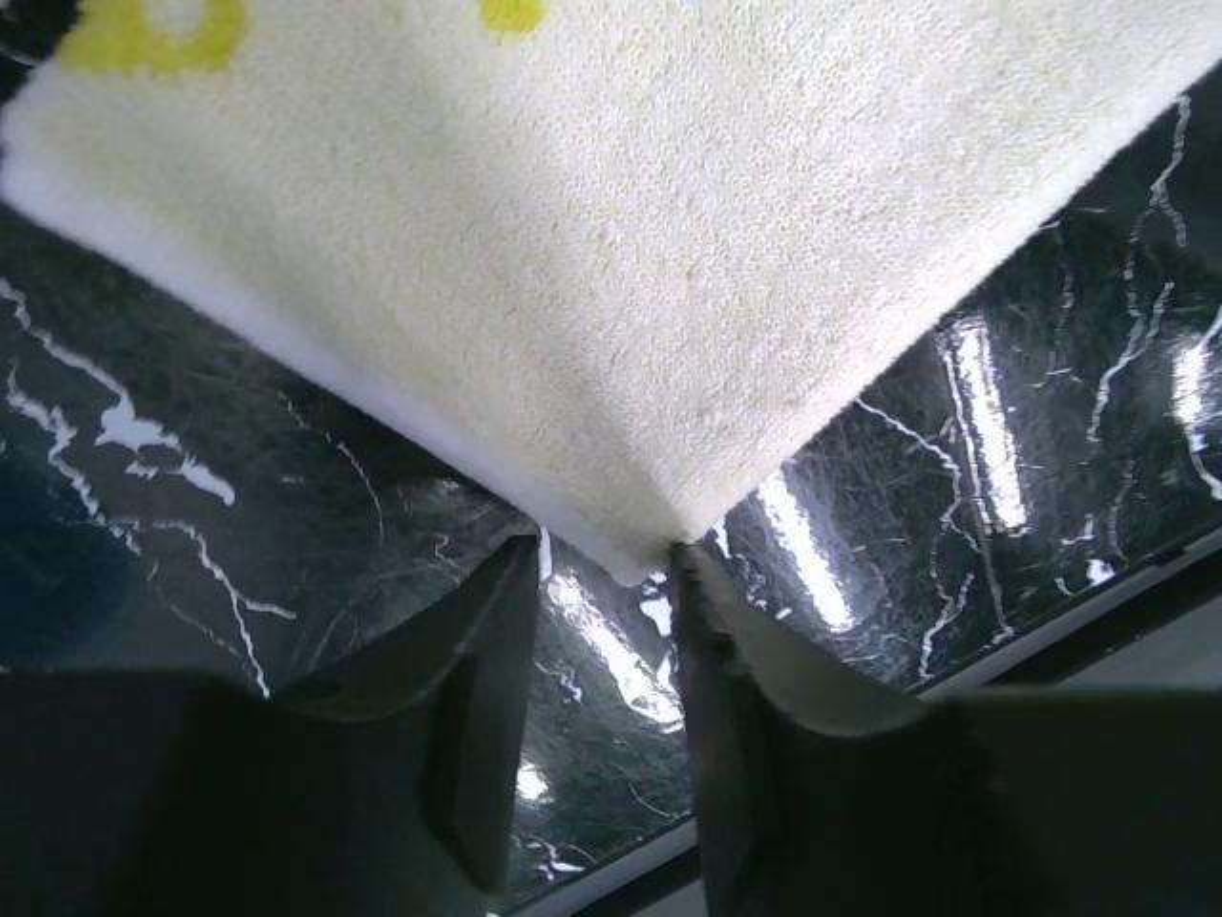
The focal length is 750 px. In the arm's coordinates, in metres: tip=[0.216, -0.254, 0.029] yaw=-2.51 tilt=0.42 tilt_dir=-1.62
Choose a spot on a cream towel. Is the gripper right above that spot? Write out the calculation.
Cream towel: pixel (600, 243)
Spot straight below the gripper: (604, 562)
Offset right in the image ≈ -0.002 m
Offset up in the image ≈ 0.063 m
Image right, in the arm's axes = (cos(yaw), sin(yaw)) = (cos(-2.51), sin(-2.51)) = (-0.807, -0.590)
Image up, in the arm's axes = (-sin(yaw), cos(yaw)) = (0.590, -0.807)
Move = offset right · image right + offset up · image up = -0.002 · (-0.807, -0.590) + 0.063 · (0.590, -0.807) = (0.039, -0.050) m
Target = tip + move = (0.216, -0.254) + (0.039, -0.050) = (0.255, -0.304) m
Distance to move = √(0.039² + (-0.050)²) = 0.063 m
Lined up (within 0.02 m)? 0.063 ≥ 0.02, so no
